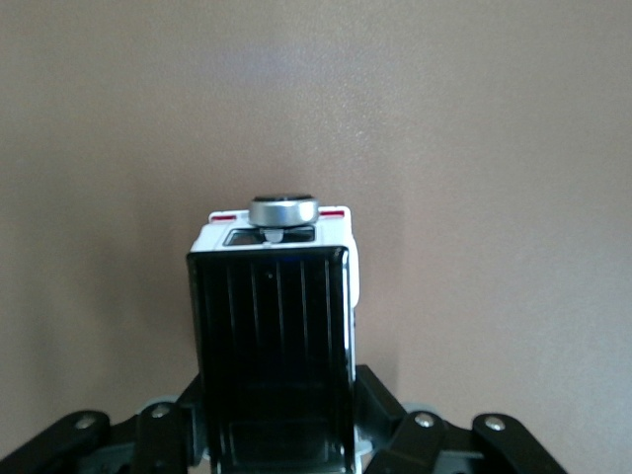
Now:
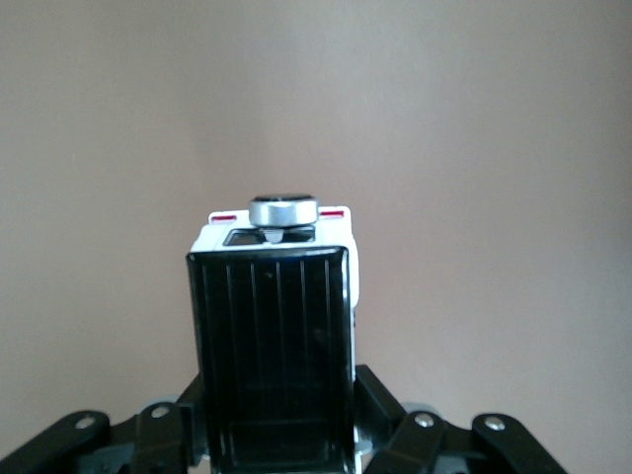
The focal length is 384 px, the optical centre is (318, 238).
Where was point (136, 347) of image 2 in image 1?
out of view
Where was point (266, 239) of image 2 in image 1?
moved
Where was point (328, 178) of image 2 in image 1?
hidden
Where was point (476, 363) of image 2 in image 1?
out of view
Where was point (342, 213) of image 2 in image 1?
moved
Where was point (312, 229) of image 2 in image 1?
moved
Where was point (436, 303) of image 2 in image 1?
out of view
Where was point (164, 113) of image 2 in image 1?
hidden
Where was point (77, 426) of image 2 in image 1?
on the gripper
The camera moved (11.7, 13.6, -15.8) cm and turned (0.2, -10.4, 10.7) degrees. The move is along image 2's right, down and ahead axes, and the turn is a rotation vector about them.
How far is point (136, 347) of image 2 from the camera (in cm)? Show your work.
Same point in image 1: out of view, so can't triangulate
Depth ≈ 35.2 cm
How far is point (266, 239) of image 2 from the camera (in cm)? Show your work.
Same point in image 1: it moved, so can't triangulate
Depth ≈ 11.2 cm
